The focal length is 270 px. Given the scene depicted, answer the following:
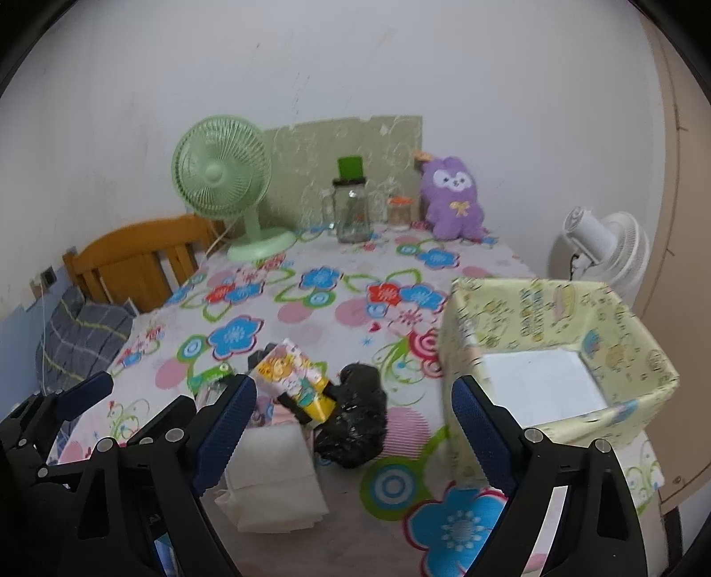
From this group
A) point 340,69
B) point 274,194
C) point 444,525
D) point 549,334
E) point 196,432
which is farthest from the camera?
point 274,194

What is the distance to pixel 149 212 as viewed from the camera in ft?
2.22

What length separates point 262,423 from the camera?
0.783ft

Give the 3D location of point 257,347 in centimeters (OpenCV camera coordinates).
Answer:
(-12.5, 5.5, 33.7)

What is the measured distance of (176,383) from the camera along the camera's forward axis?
0.29m

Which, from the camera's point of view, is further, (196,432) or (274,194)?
(274,194)

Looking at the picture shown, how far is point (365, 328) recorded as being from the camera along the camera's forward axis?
1.147 feet

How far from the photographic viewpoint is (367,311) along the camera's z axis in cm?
38.0

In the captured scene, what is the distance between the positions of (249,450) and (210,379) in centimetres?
11.0

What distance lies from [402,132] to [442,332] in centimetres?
55.1

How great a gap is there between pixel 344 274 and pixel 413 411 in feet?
0.95

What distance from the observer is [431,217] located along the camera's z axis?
577 mm

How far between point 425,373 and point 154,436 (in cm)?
25.1

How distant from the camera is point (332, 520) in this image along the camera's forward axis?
16.0cm

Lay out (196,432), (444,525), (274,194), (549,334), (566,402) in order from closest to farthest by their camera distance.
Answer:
(196,432)
(444,525)
(566,402)
(549,334)
(274,194)

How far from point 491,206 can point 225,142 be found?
26.52 inches

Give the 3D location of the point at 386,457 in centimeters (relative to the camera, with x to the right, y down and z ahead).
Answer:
(2.8, 12.9, 20.4)

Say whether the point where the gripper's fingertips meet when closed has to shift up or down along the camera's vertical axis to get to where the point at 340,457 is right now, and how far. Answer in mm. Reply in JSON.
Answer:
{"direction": "down", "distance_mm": 84}

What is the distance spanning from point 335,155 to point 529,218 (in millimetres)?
586

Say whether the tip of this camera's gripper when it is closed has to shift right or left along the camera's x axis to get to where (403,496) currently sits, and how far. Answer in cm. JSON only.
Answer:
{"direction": "right", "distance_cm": 3.8}

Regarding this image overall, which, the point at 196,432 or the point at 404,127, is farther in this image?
the point at 404,127

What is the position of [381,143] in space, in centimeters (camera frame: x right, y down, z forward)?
(7.1, -39.9, 59.2)

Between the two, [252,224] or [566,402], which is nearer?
[566,402]

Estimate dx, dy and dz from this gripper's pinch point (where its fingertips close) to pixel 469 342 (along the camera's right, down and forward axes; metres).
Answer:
(0.077, -0.011, 0.043)

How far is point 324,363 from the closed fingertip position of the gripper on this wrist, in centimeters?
18.1

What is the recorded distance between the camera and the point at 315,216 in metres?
0.71

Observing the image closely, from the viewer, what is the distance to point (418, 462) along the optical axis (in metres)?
0.20
